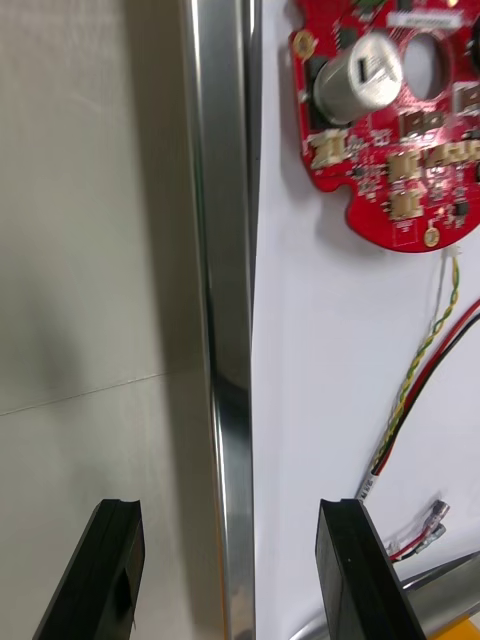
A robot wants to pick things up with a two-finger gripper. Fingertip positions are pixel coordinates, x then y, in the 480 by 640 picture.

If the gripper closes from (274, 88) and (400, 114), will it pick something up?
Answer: Yes

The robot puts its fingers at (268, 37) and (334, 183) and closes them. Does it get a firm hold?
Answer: No

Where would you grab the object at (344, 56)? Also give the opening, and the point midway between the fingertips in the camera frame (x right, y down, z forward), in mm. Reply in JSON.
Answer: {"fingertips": [[312, 13], [371, 158]], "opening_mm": 38, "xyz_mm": [30, -60, 103]}

